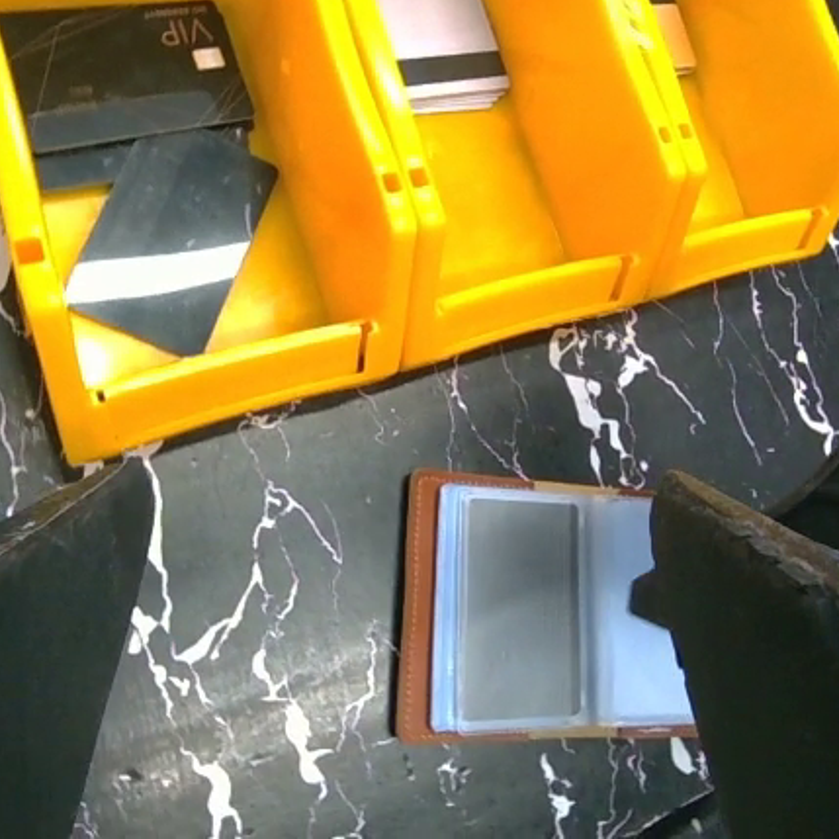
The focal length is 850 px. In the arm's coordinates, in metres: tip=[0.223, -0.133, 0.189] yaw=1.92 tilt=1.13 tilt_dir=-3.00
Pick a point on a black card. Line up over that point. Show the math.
Black card: at (126, 71)
Going straight down, the gripper lands at: (202, 520)
Gap right in the picture ~ -0.040 m
Gap up in the picture ~ 0.166 m
Picture right, in the arm's axes = (cos(yaw), sin(yaw)) = (cos(1.92), sin(1.92)) = (-0.342, 0.940)
Picture up, in the arm's axes = (-sin(yaw), cos(yaw)) = (-0.940, -0.342)
Move = gap right * picture right + gap up * picture up = -0.040 * (-0.342, 0.940) + 0.166 * (-0.940, -0.342) = (-0.142, -0.094) m
Goal = tip + move = (0.223, -0.133) + (-0.142, -0.094) = (0.081, -0.227) m
Distance to move = sqrt((-0.142)**2 + (-0.094)**2) = 0.170 m
Lined up before moving (within 0.02 m)? 0.170 >= 0.02, so no
